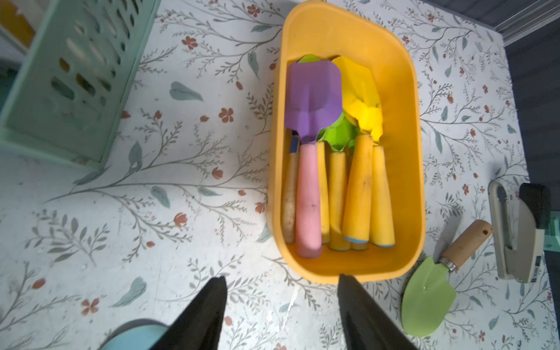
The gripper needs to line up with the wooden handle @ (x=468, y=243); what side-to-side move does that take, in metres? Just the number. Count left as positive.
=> -0.27
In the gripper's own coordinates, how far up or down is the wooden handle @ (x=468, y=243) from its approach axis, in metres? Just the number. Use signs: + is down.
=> 0.12
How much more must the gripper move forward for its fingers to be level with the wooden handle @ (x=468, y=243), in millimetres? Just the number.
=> 142
